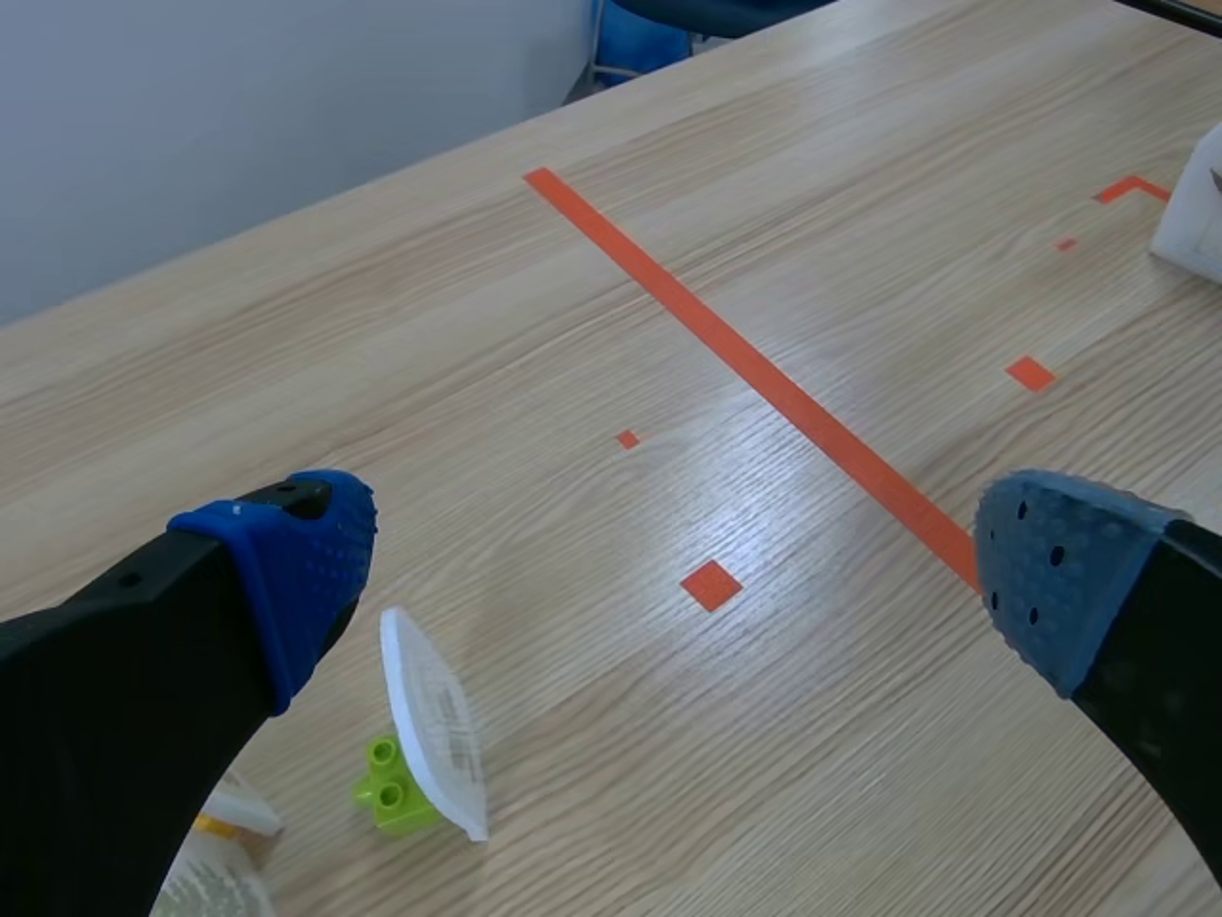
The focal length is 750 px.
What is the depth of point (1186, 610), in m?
0.08
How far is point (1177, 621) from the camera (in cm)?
7.8
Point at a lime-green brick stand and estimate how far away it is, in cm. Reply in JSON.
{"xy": [401, 807], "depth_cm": 25.2}
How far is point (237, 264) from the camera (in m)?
0.46
